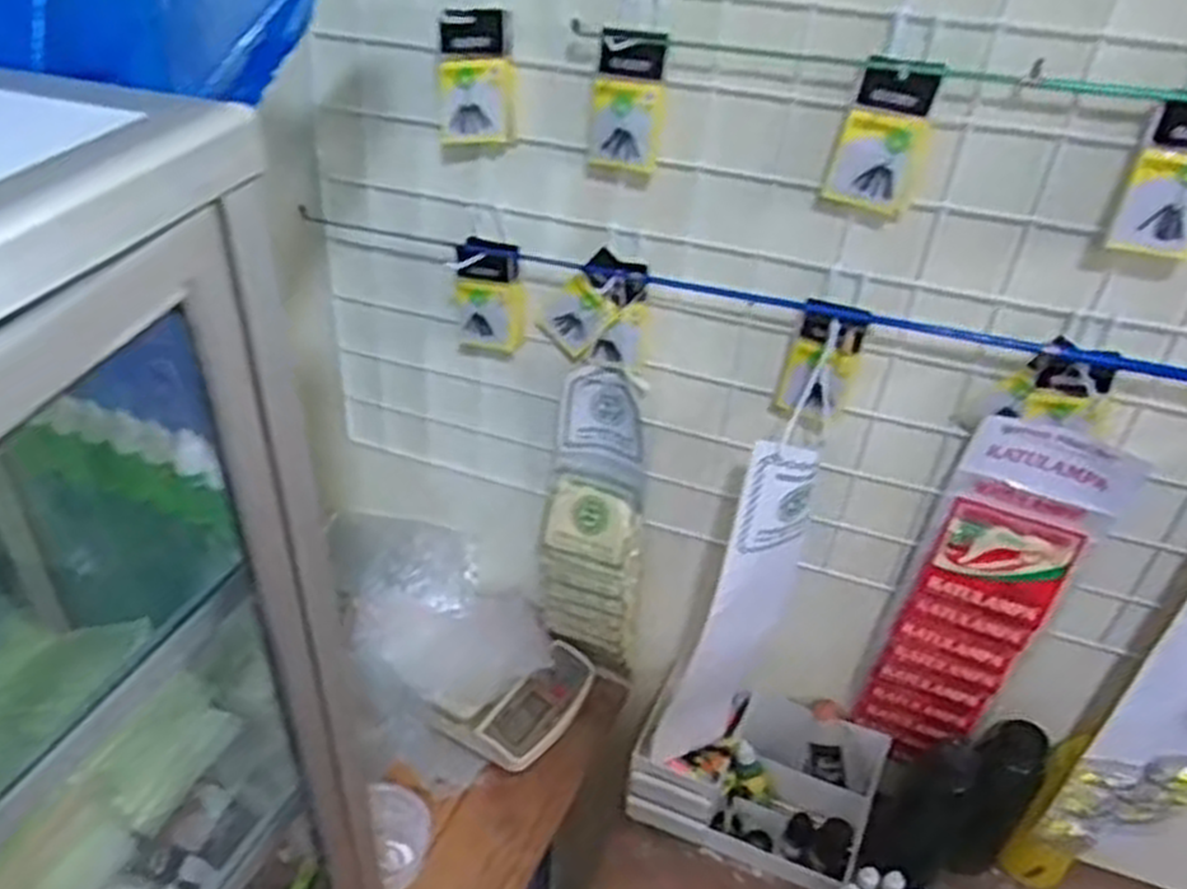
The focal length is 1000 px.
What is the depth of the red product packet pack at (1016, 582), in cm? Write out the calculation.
Edge pixels: (1075, 431), (897, 746)
Physical size ≈ 31.2 cm
Size in the image = sqrt((1075 - 897)^2 + (746 - 431)^2) = 362 px
Distance = focal length * physical size / size in the image = 1000 * 31.2 / 362 = 86.2 cm
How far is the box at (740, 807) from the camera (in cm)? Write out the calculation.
Edge pixels: (639, 737), (868, 821)
Physical size ≈ 25.2 cm
Size in the image = sqrt((868 - 639)^2 + (821 - 737)^2) = 244 px
Distance = focal length * physical size / size in the image = 1000 * 25.2 / 244 = 103.3 cm
